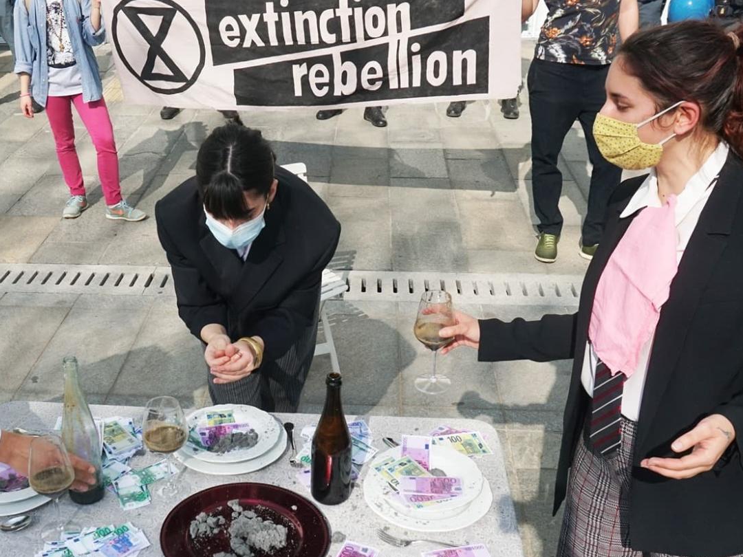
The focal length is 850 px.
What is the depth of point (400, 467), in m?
2.467
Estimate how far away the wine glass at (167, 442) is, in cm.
261.9
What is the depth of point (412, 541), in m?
2.316
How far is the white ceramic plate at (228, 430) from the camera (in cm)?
270.7
